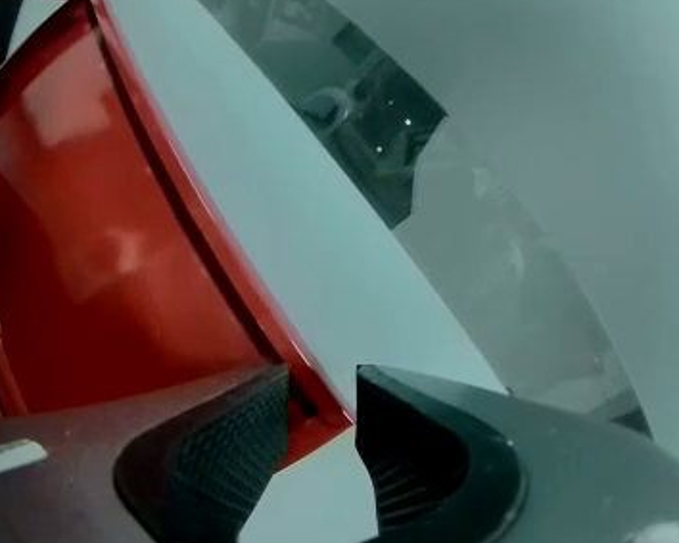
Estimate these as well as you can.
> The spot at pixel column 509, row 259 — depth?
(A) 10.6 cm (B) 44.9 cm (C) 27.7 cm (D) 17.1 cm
(A)
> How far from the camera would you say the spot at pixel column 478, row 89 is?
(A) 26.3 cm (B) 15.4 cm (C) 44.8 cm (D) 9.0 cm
(D)
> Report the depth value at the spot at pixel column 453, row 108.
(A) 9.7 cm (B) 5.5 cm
(A)
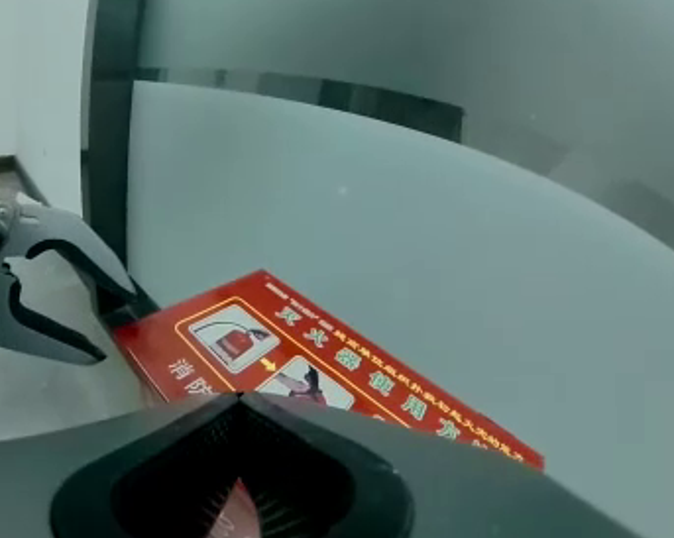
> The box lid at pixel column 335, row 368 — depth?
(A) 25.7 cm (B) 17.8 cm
(A)
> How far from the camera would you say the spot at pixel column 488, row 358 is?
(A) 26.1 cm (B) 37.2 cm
(B)
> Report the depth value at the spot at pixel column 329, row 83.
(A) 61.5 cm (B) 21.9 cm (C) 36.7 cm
(C)
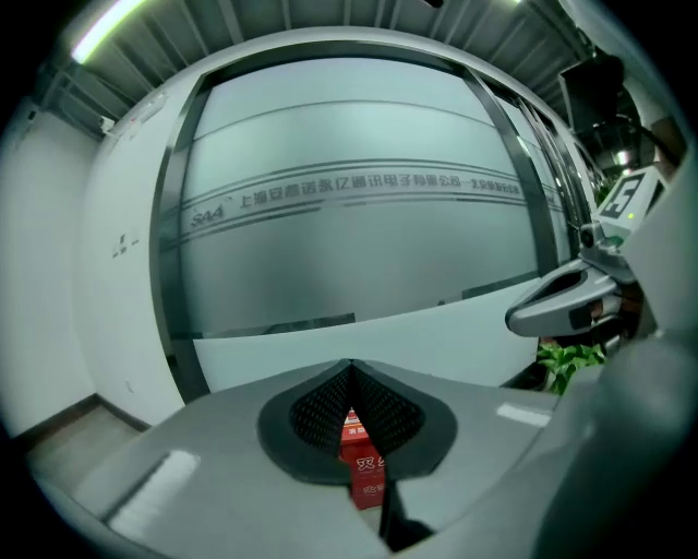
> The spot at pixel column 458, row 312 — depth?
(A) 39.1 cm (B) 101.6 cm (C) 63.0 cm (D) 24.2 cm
(C)
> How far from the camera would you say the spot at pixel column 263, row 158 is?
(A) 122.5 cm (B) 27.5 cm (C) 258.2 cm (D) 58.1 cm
(D)
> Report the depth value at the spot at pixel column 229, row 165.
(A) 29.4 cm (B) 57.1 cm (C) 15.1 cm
(B)
